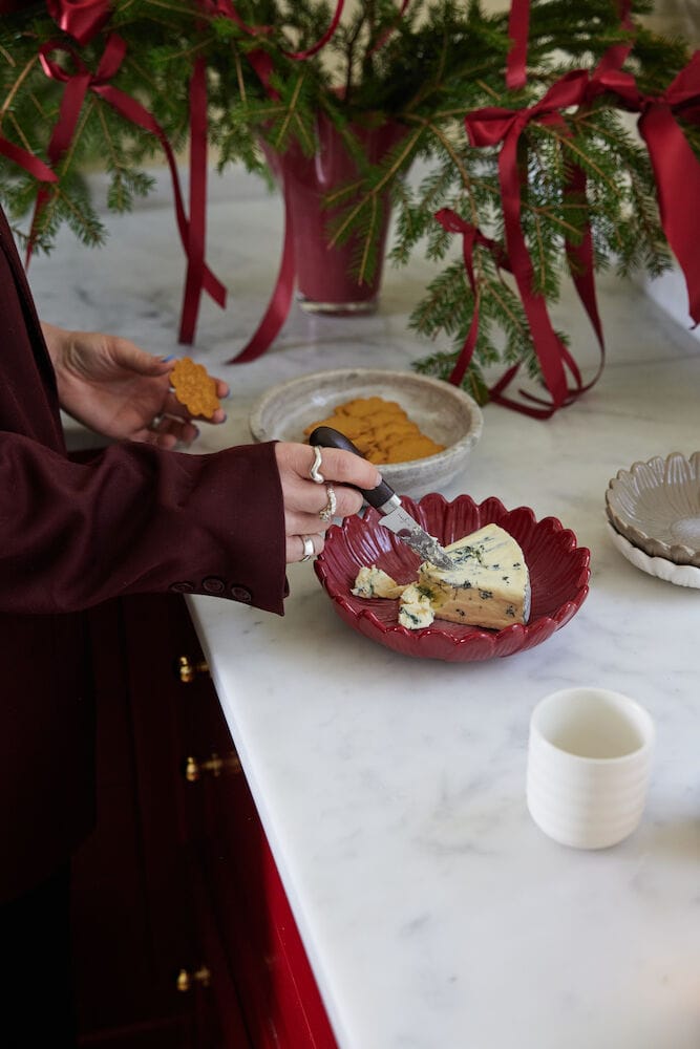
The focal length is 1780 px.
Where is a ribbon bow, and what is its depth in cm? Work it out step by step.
Location: (130, 114)
Opposite edges: (55, 41), (220, 305)
Size in pixels = √((220 - 55)² + (305 - 41)²) = 311 px
Real size ≈ 28.6 cm
Distance = focal length × real size / size in pixels = 1780 × 28.6 / 311 = 163.7 cm
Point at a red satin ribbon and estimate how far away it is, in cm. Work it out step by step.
Location: (515, 240)
Opposite edges: (518, 111), (550, 413)
Size in pixels = √((550 - 518)² + (413 - 111)²) = 304 px
Real size ≈ 26.8 cm
Distance = focal length × real size / size in pixels = 1780 × 26.8 / 304 = 156.9 cm
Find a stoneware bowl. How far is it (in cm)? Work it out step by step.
Location: (450, 526)
Opposite edges: (316, 574), (587, 580)
Size in pixels = √((587 - 316)² + (580 - 574)²) = 271 px
Real size ≈ 21.1 cm
Distance = focal length × real size / size in pixels = 1780 × 21.1 / 271 = 138.6 cm
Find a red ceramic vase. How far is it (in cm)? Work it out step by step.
Location: (314, 218)
Opposite edges: (324, 115), (331, 313)
Size in pixels = √((331 - 324)² + (313 - 115)²) = 198 px
Real size ≈ 20.5 cm
Distance = focal length × real size / size in pixels = 1780 × 20.5 / 198 = 184.3 cm
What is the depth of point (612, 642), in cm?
134.7
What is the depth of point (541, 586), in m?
1.385
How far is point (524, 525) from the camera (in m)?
1.429
